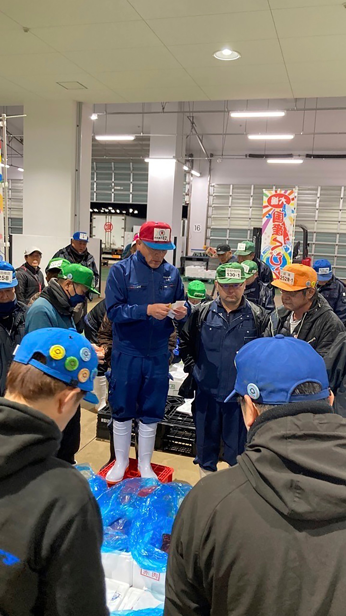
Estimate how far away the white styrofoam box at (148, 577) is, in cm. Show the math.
Opposite edges: (133, 559), (162, 599)
True size ~ 23.9 cm
Size in the image = sqrt((162 - 133)**2 + (599 - 559)**2) = 49 px
Focal length ~ 430 px
Depth = focal length * true size / size in the image = 430 * 23.9 / 49 = 209.7 cm
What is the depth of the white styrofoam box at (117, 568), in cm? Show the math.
Opposite edges: (117, 551), (117, 581)
True size ~ 14.6 cm
Size in the image = 581 - 551 = 30 px
Depth = focal length * true size / size in the image = 430 * 14.6 / 30 = 209.3 cm
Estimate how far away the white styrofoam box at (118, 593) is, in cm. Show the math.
Opposite edges: (110, 578), (110, 612)
True size ~ 15.9 cm
Size in the image = 612 - 578 = 34 px
Depth = focal length * true size / size in the image = 430 * 15.9 / 34 = 201.1 cm
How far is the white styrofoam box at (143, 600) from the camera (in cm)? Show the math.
Opposite edges: (121, 603), (163, 603)
True size ~ 19.7 cm
Size in the image = 163 - 121 = 42 px
Depth = focal length * true size / size in the image = 430 * 19.7 / 42 = 201.7 cm
